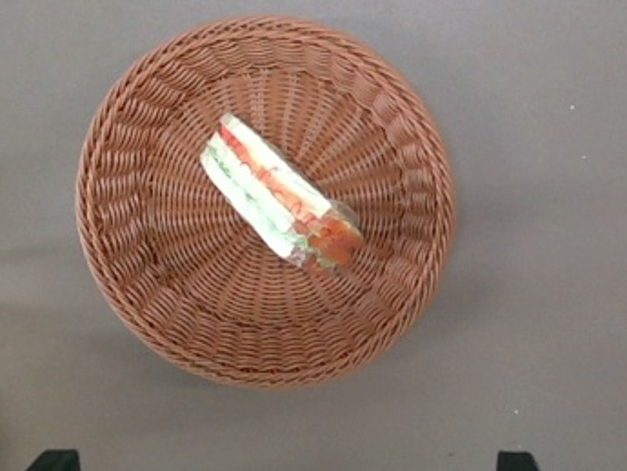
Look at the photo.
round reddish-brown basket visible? Yes.
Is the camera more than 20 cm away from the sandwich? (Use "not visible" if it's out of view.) Yes.
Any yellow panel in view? No.
